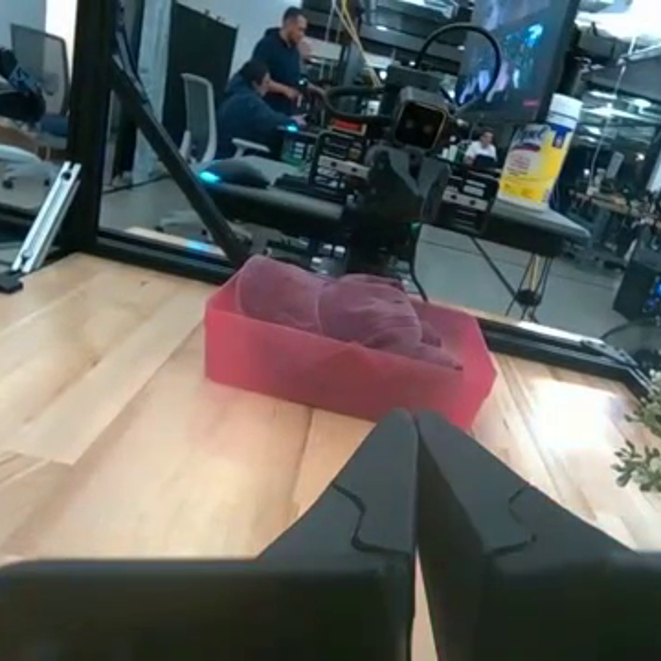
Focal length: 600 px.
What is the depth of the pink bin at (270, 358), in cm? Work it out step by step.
True size ≈ 25.0 cm
Edges: (206, 336), (495, 374)
Apparent size = √((495 − 206)² + (374 − 336)²) = 291 px
Distance = focal length × true size ÷ apparent size = 600 × 25.0 ÷ 291 = 51.5 cm
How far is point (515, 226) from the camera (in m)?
1.08
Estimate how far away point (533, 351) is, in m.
0.79
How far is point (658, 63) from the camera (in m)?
4.81
